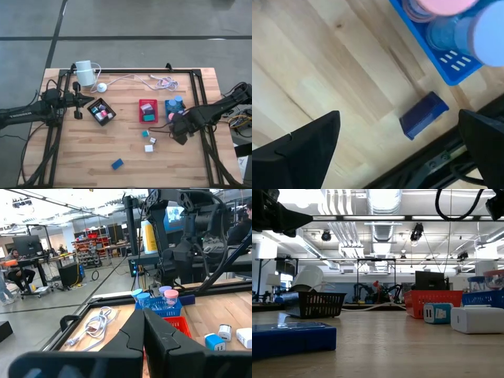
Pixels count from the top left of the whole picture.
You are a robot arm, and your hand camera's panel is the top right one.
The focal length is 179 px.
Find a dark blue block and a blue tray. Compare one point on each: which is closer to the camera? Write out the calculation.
Dark blue block: at (425, 116), depth ≈ 21.9 cm
Blue tray: at (449, 74), depth ≈ 18.5 cm
Comparison: 18.5 < 21.9
Answer: blue tray
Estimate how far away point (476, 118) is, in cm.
9.1
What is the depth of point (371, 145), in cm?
26.7
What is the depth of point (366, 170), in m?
0.281
